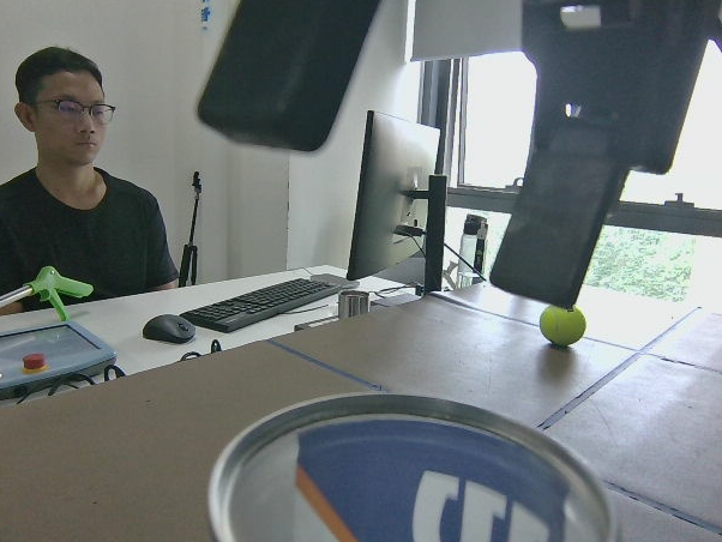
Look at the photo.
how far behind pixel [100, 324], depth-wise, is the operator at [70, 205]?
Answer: 17.6 centimeters
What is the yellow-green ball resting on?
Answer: It is resting on a flat brown surface marked with dark lines.
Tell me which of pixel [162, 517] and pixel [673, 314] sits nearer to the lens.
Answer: pixel [162, 517]
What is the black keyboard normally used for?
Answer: Typing on a computer
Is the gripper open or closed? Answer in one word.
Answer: Open
